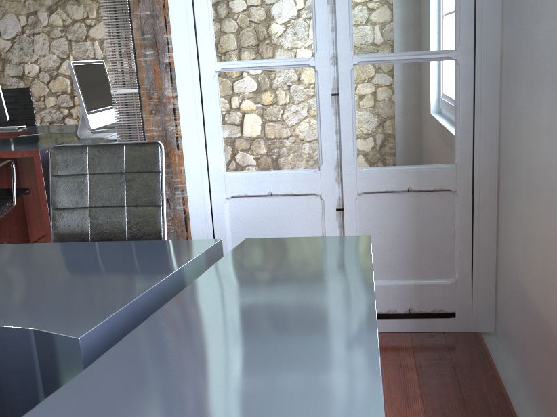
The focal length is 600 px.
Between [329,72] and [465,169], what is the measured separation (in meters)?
0.67

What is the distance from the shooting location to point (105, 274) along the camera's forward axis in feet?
5.32

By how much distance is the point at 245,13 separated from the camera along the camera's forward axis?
2.34 meters

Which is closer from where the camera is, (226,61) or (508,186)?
(508,186)

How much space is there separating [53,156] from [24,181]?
2.14 metres

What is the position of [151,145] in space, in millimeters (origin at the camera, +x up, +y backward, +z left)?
(227, -2183, 458)

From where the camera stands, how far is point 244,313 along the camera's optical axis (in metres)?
1.32

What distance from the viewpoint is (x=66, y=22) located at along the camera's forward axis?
541 centimetres

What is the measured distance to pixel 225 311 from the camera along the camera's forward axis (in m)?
1.34

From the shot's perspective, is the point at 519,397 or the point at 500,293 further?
the point at 500,293

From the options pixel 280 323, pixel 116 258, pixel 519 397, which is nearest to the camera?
pixel 280 323

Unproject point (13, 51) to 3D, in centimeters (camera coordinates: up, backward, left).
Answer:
(144, -553, 241)

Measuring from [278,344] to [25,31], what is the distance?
5215mm

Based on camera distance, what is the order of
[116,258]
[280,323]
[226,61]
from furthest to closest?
1. [226,61]
2. [116,258]
3. [280,323]

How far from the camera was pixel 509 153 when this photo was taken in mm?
2190

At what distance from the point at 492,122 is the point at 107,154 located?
1476 mm

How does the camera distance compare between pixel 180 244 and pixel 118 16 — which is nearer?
pixel 180 244

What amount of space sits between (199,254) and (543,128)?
1.09 m

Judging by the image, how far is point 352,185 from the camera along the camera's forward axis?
2.45 meters

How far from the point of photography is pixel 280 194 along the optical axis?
2503mm

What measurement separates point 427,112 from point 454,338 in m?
0.95

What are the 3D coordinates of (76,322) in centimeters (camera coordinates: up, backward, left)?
(-25, -134, 44)

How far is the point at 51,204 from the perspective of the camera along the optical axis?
2244 millimetres
